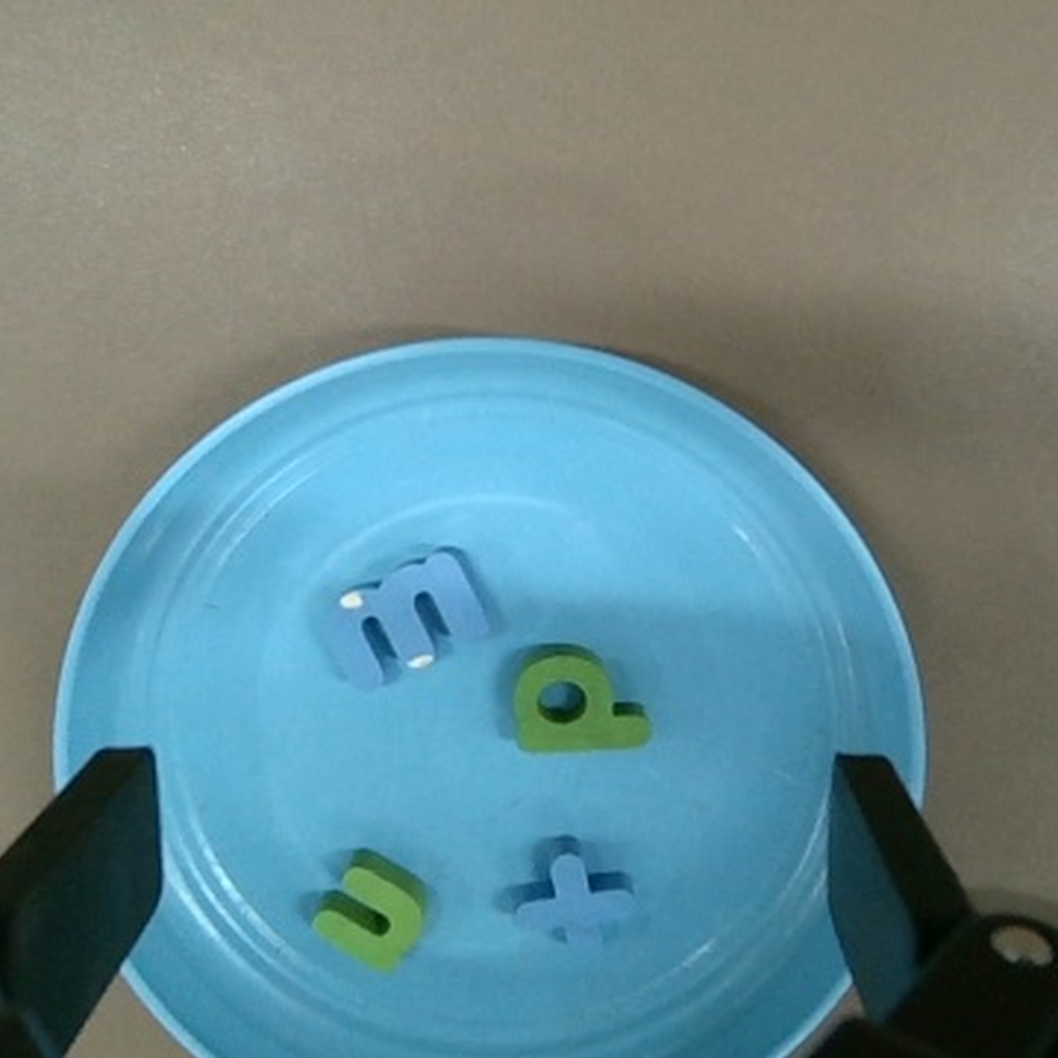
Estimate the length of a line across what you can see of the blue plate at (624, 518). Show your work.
Actual span ~ 19.6 cm
Edge pixels: (60, 708), (918, 708)
Span in the image = 918 - 60 = 858 px
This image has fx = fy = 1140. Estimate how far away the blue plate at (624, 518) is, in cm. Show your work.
Distance = focal length * actual span / span in the image = 1140 * 19.6 / 858 = 26.0 cm
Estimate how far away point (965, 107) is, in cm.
27.3
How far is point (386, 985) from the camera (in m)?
0.288
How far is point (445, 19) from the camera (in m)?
0.269
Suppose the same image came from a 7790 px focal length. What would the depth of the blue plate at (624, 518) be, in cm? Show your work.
Distance = focal length * actual span / span in the image = 7790 * 19.6 / 858 = 178.0 cm
